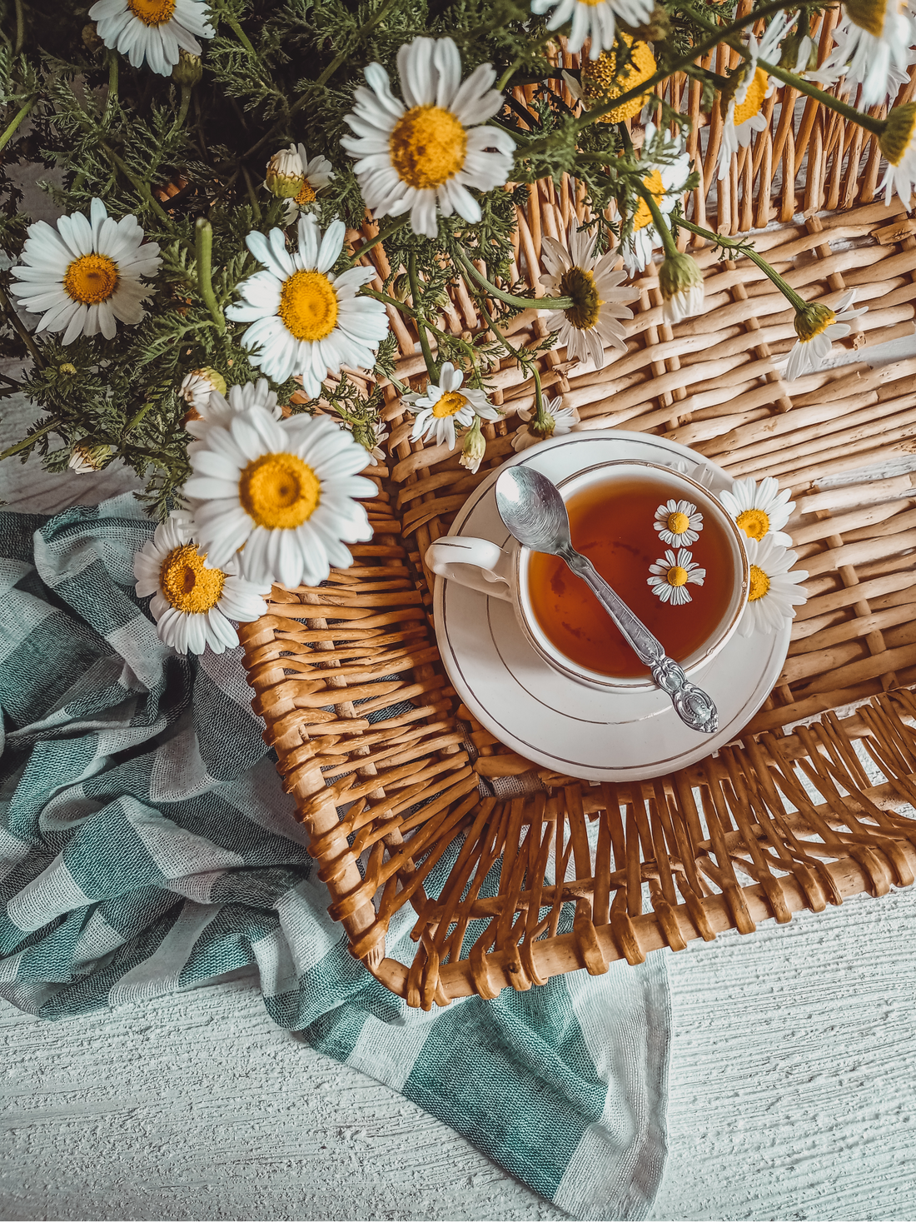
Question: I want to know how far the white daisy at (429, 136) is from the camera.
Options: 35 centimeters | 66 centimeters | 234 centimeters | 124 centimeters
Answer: 35 centimeters

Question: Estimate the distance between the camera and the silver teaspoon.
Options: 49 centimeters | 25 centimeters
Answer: 49 centimeters

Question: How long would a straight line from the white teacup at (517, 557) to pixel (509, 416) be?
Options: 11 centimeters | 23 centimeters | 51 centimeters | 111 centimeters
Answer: 11 centimeters

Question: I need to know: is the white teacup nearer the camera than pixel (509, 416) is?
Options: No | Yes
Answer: Yes

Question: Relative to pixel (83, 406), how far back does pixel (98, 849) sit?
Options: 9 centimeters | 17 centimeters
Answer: 17 centimeters

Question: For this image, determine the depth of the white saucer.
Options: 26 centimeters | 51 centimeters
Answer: 51 centimeters

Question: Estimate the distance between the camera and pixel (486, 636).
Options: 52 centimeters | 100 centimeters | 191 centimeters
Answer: 52 centimeters

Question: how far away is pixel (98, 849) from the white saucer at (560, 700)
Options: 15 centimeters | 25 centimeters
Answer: 25 centimeters

